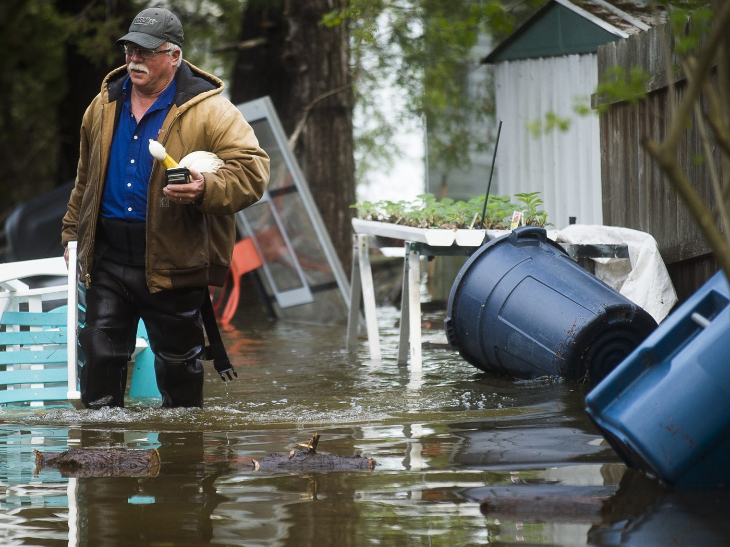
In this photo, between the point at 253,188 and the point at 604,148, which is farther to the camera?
the point at 604,148

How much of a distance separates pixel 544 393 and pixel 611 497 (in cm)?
424

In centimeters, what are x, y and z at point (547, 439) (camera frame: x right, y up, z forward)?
(73, -66, 918)

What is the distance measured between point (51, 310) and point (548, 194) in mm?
6041

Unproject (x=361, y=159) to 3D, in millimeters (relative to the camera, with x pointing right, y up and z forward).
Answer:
(-60, 2011, 40689)

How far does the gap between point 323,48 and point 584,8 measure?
5.76m

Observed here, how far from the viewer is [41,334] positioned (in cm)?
1166

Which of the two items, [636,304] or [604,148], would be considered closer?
[636,304]

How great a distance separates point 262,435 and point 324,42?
13464 mm

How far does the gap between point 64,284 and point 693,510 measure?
6015 millimetres

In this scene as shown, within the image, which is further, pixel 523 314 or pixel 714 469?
pixel 523 314

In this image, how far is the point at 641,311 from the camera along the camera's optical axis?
37.4 feet

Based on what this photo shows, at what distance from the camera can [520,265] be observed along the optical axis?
12.0 m

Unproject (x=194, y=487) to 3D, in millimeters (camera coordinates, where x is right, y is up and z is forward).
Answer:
(-578, -727, 7822)

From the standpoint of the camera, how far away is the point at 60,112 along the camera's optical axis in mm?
36480

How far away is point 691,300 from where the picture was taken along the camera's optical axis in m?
7.33

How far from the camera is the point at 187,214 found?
10.3 meters

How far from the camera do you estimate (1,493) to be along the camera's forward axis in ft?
25.4

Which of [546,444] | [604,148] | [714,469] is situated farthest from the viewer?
[604,148]

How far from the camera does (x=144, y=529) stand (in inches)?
265

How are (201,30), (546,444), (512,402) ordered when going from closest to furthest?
1. (546,444)
2. (512,402)
3. (201,30)

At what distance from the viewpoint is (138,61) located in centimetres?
1027

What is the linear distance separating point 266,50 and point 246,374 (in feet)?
50.5
